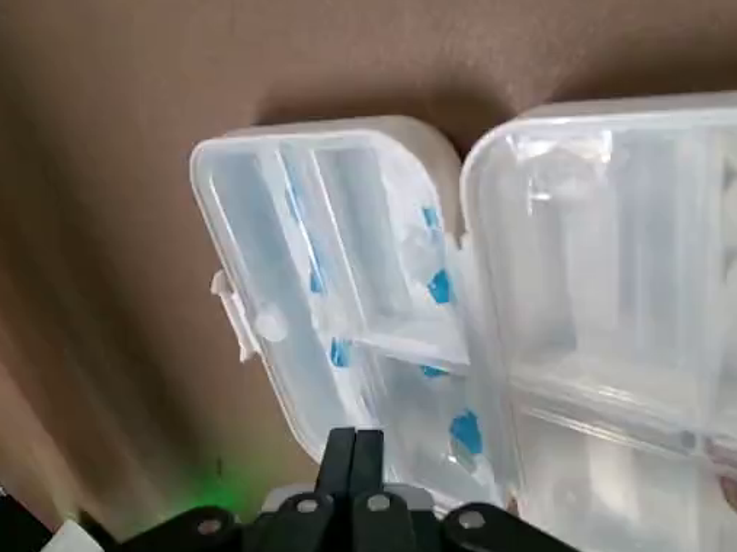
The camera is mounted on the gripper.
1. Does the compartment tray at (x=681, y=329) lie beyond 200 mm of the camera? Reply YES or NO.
NO
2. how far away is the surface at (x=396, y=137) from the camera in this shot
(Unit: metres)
0.110 m
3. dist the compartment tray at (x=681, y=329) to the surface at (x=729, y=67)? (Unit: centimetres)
4.1 cm
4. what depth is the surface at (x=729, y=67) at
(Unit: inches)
3.1 in
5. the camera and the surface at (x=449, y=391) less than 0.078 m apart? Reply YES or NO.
NO
